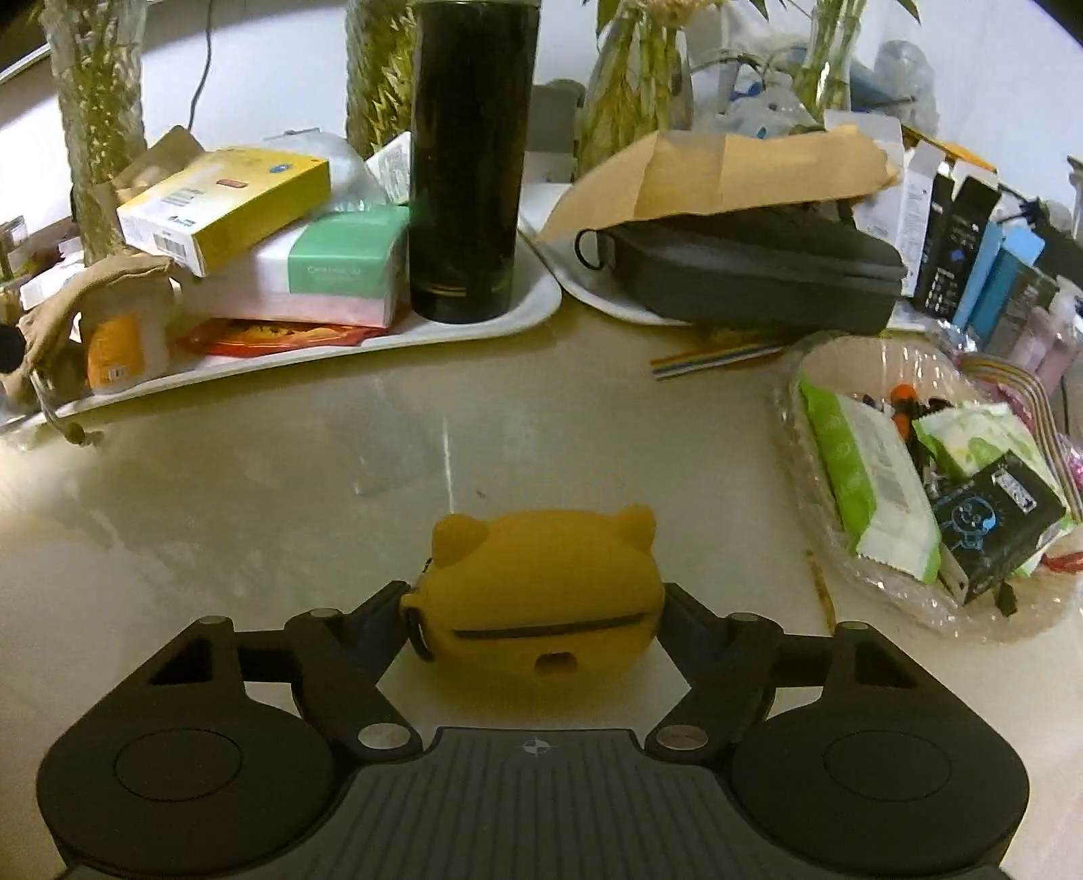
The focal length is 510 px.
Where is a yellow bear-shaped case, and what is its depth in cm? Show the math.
Location: (542, 576)
Endpoints: (403, 607), (664, 594)
Span in pixels = √((664 − 403)² + (607 − 594)²) = 261 px
Actual span ≈ 6.2 cm
Distance = focal length × actual span ÷ span in pixels = 510 × 6.2 ÷ 261 = 12.1 cm
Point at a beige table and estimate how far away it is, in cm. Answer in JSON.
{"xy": [271, 508], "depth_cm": 19.2}
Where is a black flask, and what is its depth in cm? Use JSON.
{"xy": [474, 170], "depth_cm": 22.9}
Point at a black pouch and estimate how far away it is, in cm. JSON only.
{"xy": [745, 271], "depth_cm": 24.6}
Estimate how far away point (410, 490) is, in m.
0.205
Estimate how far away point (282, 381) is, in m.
0.247
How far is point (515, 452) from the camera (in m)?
0.226
